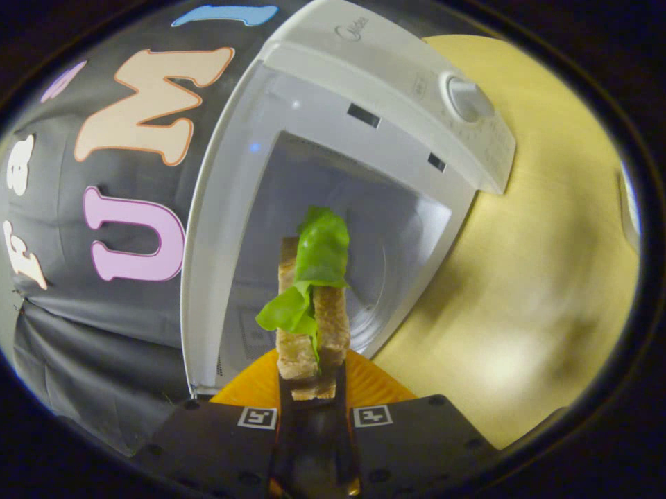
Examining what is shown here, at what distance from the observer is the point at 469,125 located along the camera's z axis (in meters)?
0.115

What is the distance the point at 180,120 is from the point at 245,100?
41.1cm

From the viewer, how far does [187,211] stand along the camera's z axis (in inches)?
16.50

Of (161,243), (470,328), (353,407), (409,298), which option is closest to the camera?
(353,407)

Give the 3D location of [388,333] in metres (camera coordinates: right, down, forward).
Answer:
(0.077, 0.126, 0.269)

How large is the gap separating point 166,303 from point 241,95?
0.666 meters

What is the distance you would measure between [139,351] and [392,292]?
777 mm

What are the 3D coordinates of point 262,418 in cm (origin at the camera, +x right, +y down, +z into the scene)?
(-2.2, 6.7, 5.3)

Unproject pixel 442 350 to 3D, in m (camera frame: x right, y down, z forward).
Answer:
(0.132, 0.132, 0.213)

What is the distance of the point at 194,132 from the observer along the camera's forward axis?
333 mm

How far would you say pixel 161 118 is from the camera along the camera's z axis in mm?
273

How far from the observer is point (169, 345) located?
540 mm

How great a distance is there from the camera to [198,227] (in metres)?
0.097

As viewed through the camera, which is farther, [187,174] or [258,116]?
[187,174]

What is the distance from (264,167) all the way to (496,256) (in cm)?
23.3

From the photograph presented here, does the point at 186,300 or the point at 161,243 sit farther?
the point at 161,243

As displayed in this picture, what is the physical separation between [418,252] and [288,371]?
187 millimetres

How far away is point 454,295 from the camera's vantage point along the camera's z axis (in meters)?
0.223

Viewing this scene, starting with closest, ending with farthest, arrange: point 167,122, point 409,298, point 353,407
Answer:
point 353,407 → point 409,298 → point 167,122

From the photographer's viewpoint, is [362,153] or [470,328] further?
[470,328]

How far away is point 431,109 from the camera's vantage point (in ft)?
0.328

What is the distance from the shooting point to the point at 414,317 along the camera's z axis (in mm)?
259

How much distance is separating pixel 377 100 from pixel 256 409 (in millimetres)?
183
